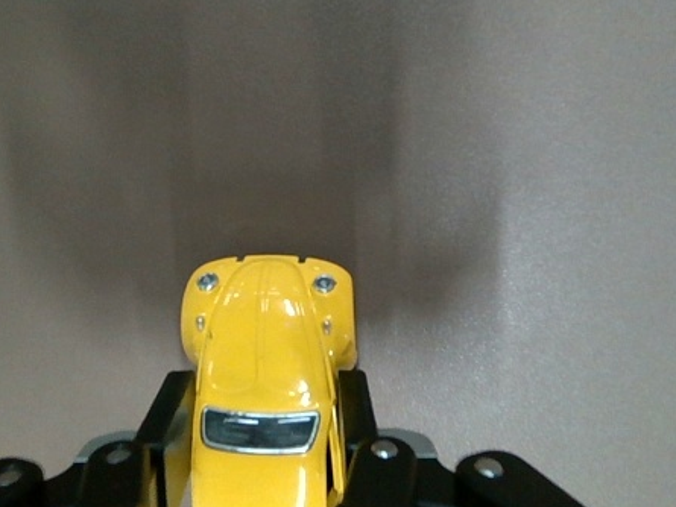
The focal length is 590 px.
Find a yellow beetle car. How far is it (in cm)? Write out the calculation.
Location: (266, 319)
Endpoints: (195, 400), (338, 400)
Size in the image = 338 - 195 = 143 px
Actual size ≈ 3.4 cm
Depth = focal length * actual size / size in the image = 590 * 3.4 / 143 = 14.0 cm
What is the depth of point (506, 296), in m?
0.16
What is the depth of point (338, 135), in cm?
15.9
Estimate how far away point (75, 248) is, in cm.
17.2
